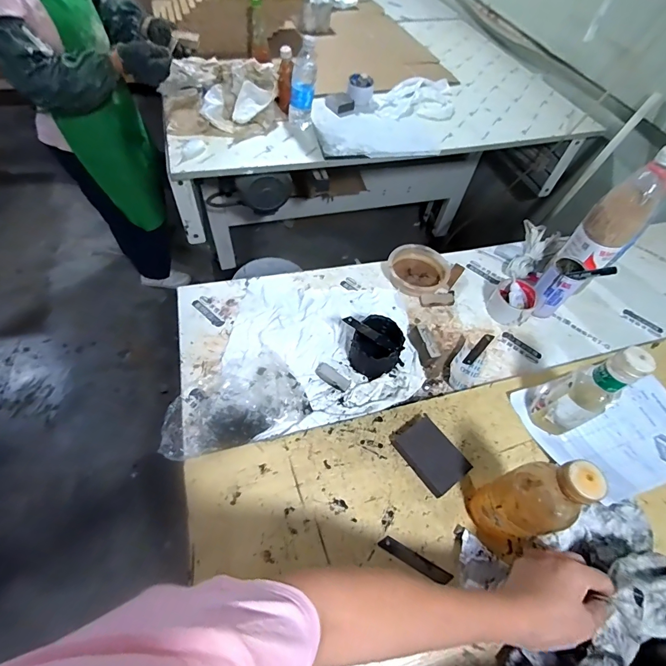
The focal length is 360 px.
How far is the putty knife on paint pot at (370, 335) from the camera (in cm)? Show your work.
Edges: (344, 317), (397, 351)
True size: about 10.5 cm
Size in the image = sqrt((397 - 344)^2 + (351 - 317)^2) = 63 px
Distance = focal length * true size / size in the image = 360 * 10.5 / 63 = 60.0 cm
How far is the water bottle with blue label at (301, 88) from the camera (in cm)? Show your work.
Edges: (309, 36), (297, 127)
True size: about 25.1 cm
Size in the image = sqrt((309 - 297)^2 + (127 - 36)^2) = 92 px
Distance = focal length * true size / size in the image = 360 * 25.1 / 92 = 98.2 cm
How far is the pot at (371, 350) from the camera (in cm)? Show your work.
Edges: (370, 314), (370, 381)
True size: about 11.6 cm
Size in the image = 381 - 314 = 67 px
Distance = focal length * true size / size in the image = 360 * 11.6 / 67 = 62.3 cm
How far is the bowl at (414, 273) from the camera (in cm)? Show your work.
Edges: (387, 269), (450, 269)
True size: about 13.6 cm
Size in the image = 450 - 387 = 63 px
Distance = focal length * true size / size in the image = 360 * 13.6 / 63 = 77.7 cm
